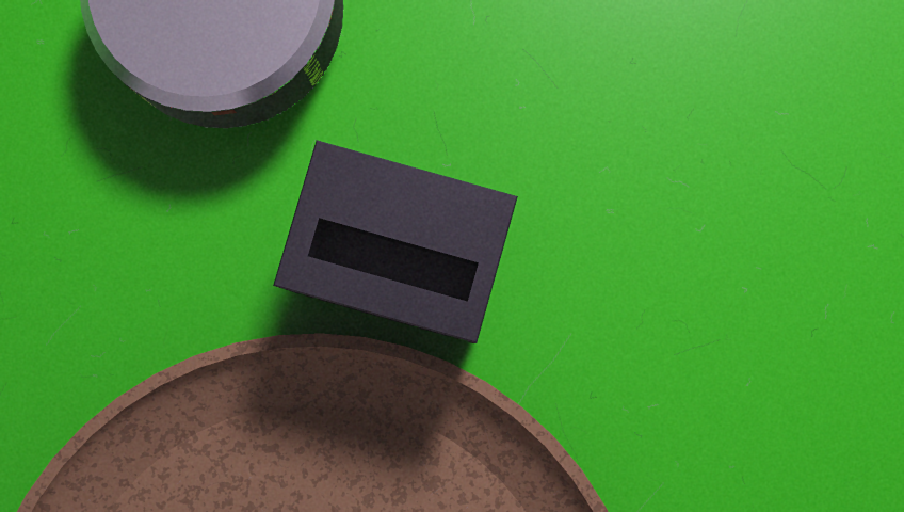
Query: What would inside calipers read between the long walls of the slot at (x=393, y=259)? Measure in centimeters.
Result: 1.2 cm
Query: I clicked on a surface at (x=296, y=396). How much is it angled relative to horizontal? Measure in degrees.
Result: 23 degrees
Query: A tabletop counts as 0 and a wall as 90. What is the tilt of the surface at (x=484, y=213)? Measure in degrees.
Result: 0 degrees
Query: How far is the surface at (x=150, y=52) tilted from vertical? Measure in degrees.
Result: 90 degrees
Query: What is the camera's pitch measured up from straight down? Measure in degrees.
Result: 5 degrees
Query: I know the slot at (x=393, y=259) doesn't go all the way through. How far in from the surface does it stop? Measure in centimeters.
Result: 1.4 cm
